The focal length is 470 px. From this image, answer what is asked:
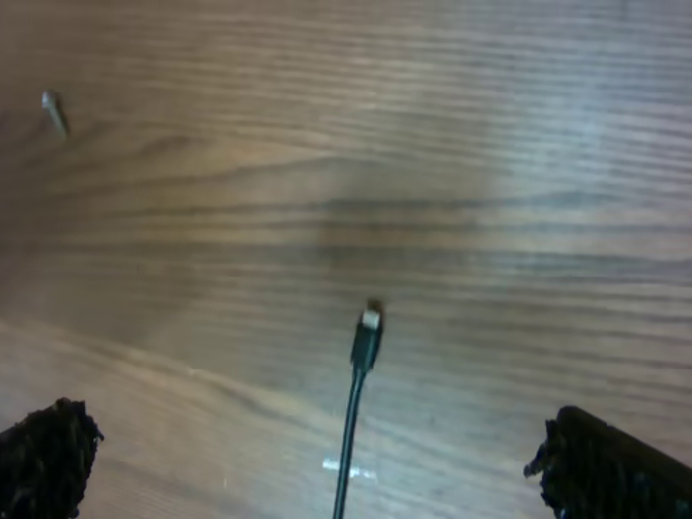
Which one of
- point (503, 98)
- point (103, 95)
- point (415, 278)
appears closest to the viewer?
point (503, 98)

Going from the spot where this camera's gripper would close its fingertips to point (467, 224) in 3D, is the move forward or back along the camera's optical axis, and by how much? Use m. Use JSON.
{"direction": "forward", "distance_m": 0.105}

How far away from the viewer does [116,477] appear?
0.272 meters

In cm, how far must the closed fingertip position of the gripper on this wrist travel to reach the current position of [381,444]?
14.4

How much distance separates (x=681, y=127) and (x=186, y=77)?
0.208 m

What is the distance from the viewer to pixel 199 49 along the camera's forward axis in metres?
0.216

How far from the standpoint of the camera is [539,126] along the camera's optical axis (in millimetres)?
187

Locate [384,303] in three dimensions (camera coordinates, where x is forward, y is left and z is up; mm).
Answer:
(214, -17, -20)

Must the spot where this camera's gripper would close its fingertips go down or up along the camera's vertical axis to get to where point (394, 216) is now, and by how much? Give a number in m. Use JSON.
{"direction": "up", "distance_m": 0.053}

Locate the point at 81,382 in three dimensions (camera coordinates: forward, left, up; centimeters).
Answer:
(26.6, 15.5, -7.2)

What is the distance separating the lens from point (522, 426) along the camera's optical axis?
20.8 centimetres

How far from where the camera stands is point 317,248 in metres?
0.218

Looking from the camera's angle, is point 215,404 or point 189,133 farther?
point 215,404

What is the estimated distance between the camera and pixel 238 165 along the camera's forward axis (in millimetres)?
220

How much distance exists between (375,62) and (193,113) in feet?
0.295

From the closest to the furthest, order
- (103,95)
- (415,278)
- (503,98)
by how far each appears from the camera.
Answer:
1. (503,98)
2. (415,278)
3. (103,95)

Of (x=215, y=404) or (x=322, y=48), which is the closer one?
(x=322, y=48)

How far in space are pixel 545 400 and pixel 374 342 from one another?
0.253 ft

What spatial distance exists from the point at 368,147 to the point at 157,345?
153 millimetres

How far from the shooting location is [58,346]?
266 mm

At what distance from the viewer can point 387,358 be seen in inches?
8.60

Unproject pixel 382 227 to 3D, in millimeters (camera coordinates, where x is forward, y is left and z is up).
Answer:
(209, -16, 14)

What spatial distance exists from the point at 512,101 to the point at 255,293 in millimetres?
142

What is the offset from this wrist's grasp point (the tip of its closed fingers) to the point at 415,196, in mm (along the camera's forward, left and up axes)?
(108, -34, 62)

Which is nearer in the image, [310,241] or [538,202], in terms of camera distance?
[538,202]

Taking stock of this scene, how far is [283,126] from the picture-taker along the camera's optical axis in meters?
0.212

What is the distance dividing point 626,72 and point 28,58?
11.17 inches
